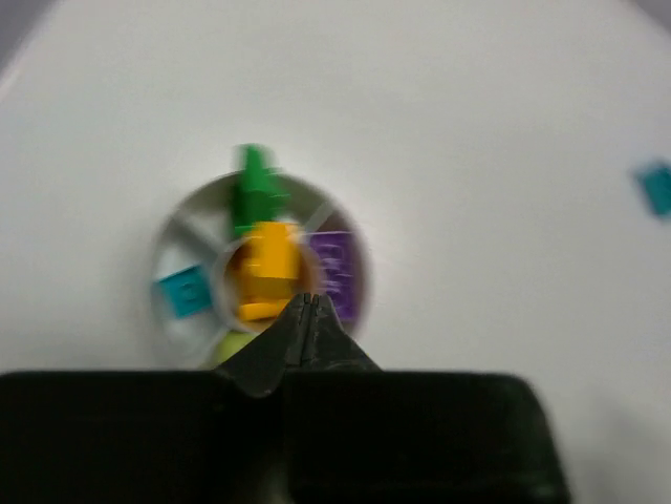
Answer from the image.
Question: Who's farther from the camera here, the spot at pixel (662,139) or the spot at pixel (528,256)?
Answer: The spot at pixel (662,139)

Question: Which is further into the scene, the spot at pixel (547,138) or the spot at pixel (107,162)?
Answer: The spot at pixel (547,138)

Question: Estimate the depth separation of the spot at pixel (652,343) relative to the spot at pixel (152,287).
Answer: About 187 millimeters

